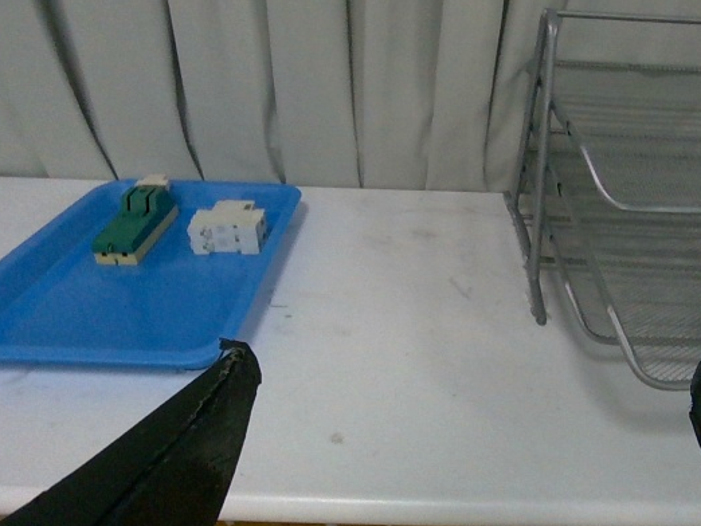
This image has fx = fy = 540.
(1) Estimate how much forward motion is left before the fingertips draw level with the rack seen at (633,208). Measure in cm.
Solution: roughly 26.2cm
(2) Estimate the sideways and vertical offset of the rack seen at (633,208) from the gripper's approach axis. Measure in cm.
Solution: right: 14.4cm and down: 10.0cm
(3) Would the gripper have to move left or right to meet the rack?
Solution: right
